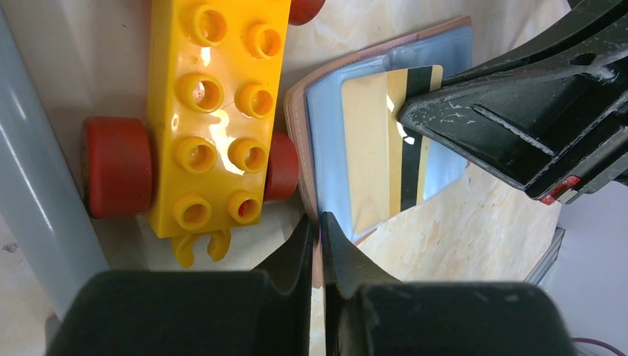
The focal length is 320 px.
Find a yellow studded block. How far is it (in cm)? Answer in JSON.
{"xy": [216, 37], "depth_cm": 7.7}
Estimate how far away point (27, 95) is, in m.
0.064
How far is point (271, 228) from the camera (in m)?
0.147
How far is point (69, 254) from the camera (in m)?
0.075
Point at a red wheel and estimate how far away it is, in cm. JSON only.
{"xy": [116, 144], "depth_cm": 7.6}
